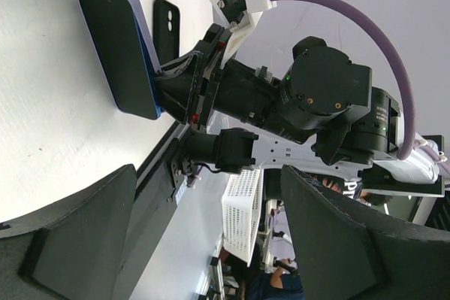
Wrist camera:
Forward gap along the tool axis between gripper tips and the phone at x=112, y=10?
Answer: 19.5cm.
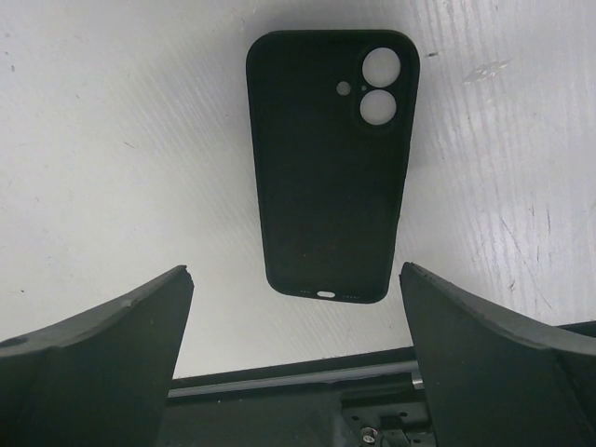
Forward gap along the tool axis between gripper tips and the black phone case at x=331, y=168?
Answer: 6.0cm.
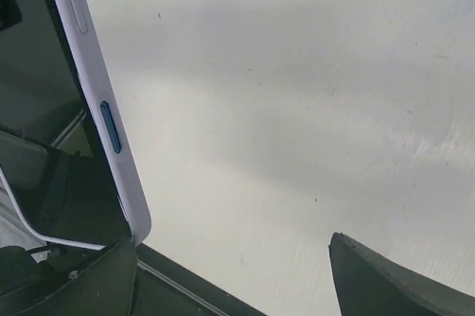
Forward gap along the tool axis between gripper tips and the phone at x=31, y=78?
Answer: 3.5cm.
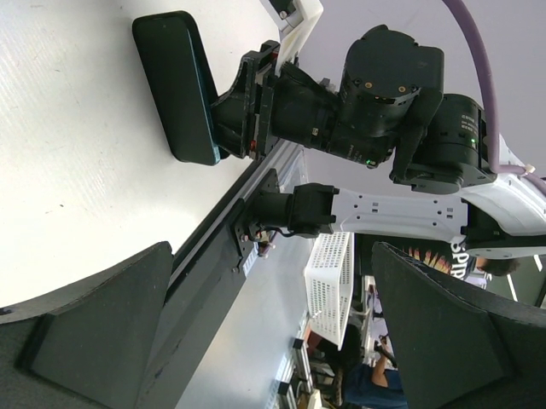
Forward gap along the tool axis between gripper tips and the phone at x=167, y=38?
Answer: 23.3cm.
